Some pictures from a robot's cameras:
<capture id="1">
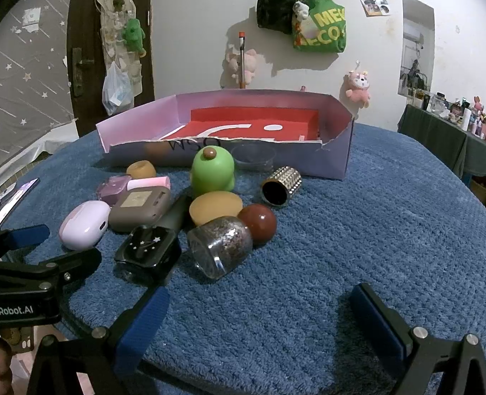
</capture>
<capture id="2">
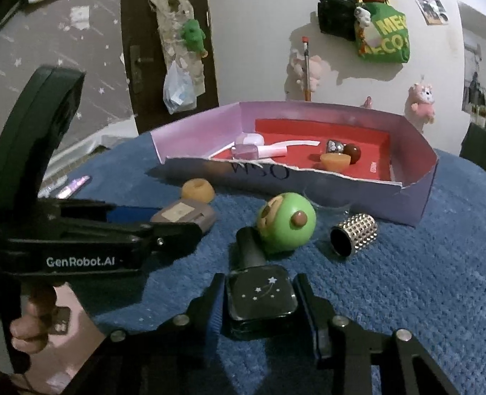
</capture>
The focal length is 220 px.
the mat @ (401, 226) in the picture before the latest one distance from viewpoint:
13.4 cm
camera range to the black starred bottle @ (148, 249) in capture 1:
10.6 cm
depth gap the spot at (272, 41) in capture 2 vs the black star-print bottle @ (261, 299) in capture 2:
99.8 cm
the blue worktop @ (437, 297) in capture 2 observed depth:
8.4 cm
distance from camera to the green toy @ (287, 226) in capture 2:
12.0 cm
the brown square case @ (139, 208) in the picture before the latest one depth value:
14.2 cm
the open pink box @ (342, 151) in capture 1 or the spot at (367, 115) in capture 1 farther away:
The spot at (367, 115) in capture 1
